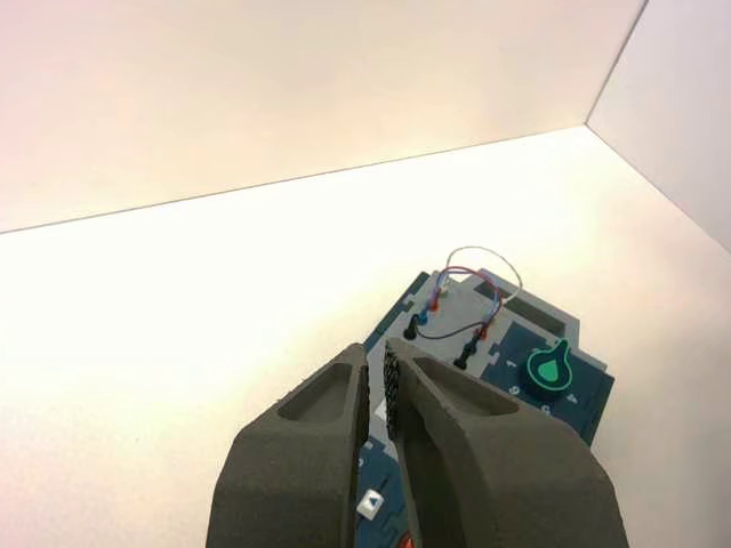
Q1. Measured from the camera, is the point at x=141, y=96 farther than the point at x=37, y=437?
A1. Yes

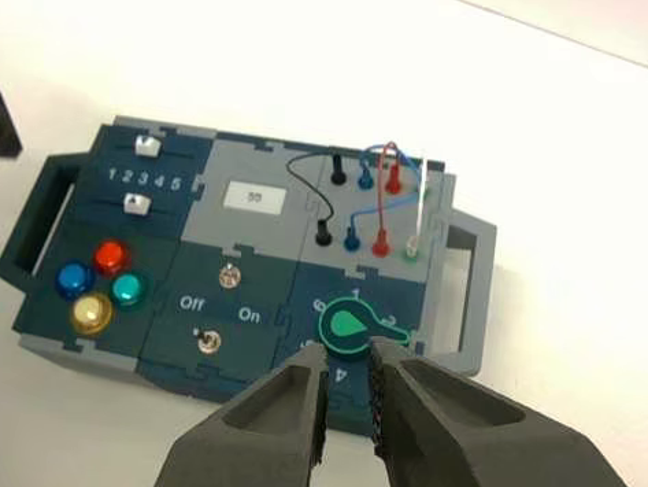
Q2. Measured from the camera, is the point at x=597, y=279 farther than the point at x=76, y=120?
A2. No

